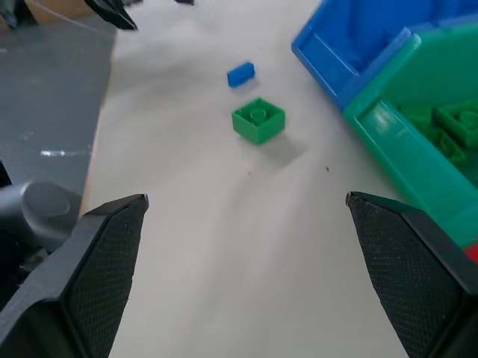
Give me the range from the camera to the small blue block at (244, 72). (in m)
0.308 metres
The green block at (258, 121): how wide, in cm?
4.0 centimetres
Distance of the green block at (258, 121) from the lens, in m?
0.240 metres
